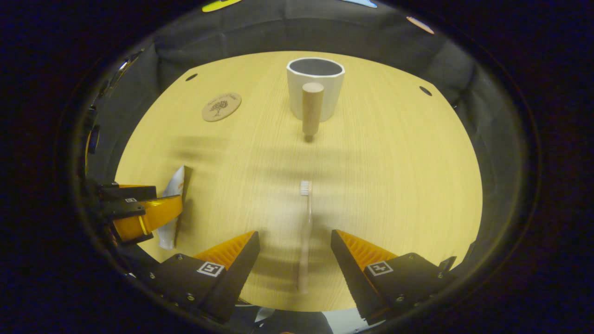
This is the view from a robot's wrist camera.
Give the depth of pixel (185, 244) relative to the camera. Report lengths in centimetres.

15.7 centimetres

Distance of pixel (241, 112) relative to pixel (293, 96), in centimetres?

12.2 centimetres

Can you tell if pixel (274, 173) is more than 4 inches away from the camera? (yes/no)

yes

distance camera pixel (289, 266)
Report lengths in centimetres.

15.0 centimetres

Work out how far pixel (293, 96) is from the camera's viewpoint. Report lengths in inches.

7.3 inches

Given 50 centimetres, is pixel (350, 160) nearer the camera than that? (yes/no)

yes

